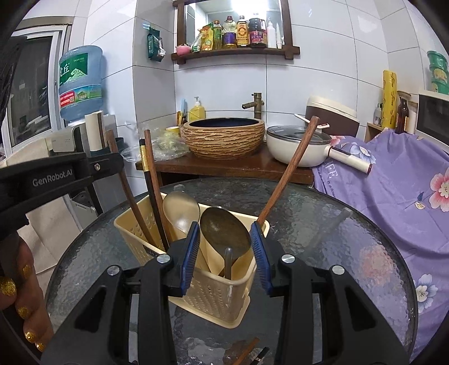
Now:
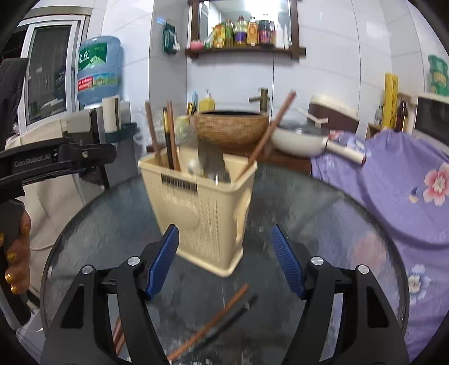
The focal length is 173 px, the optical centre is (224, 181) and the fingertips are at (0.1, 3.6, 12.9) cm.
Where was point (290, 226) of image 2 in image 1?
[297, 249]
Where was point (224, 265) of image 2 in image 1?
[230, 322]
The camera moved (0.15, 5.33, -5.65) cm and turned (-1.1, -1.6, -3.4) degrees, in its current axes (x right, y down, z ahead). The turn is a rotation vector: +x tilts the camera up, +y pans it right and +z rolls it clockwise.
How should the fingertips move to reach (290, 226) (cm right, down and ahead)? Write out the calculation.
Match in image 1: (297, 249)
Lens distortion: too large to triangulate
Depth by eye ≈ 32.6 cm
Right of the camera ≈ 13.5 cm
Down from the camera ≈ 9.2 cm
From the fingertips = (right, down, depth) − fingertips = (13.5, 9.2, 32.6) − (0.1, 3.6, 12.9) = (13.4, 5.6, 19.7) cm
Would the fingertips close on that exact spot? no
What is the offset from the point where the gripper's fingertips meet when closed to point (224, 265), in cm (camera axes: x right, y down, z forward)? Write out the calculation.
Match in image 1: (230, 322)
Lens distortion: too large to triangulate
Depth by eye ≈ 22.3 cm
Right of the camera ≈ 0.0 cm
Down from the camera ≈ 11.9 cm
From the fingertips = (right, down, depth) − fingertips = (0.0, 11.9, 22.3) − (0.1, 3.6, 12.9) = (-0.1, 8.3, 9.4) cm
Would the fingertips close on that exact spot? no
